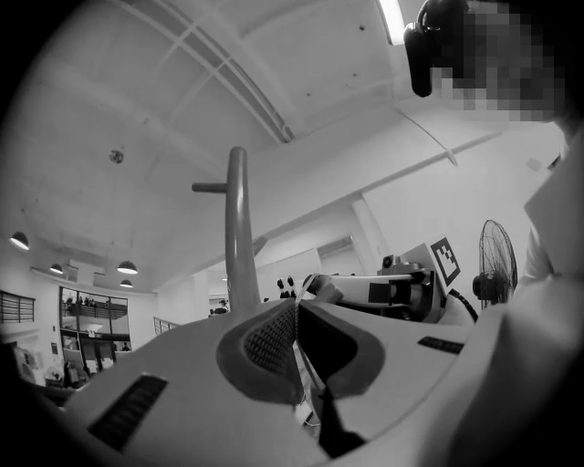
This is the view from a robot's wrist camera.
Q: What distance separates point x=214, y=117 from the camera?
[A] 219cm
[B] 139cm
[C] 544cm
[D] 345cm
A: [B]
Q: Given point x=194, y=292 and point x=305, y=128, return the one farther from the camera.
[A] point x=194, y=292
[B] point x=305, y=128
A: [A]
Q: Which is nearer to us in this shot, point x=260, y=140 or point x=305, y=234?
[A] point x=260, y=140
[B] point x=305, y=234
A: [A]
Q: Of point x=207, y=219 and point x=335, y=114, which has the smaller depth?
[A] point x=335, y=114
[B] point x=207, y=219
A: [A]
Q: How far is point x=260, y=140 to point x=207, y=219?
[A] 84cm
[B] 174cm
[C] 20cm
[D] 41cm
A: [B]
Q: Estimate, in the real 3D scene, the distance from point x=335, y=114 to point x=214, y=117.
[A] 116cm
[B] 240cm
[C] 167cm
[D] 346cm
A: [C]
